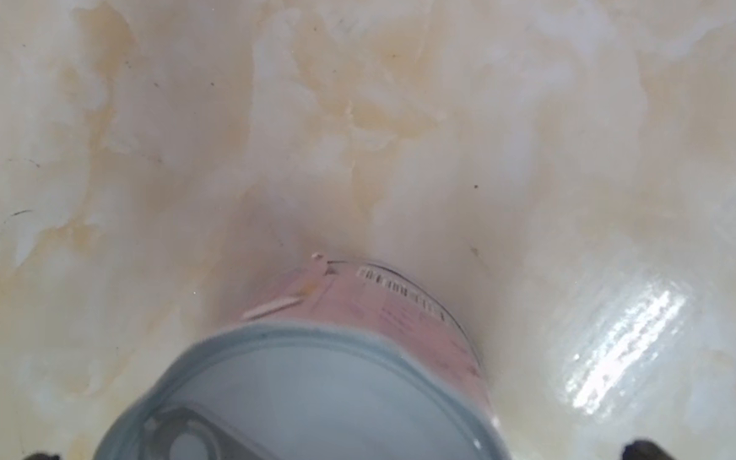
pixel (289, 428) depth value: 92 millimetres
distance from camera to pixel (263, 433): 92 millimetres
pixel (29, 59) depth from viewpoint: 155 millimetres
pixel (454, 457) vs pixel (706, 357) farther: Pixel (706, 357)
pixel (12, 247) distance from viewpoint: 160 millimetres
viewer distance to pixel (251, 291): 155 millimetres
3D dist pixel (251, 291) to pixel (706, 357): 115 millimetres
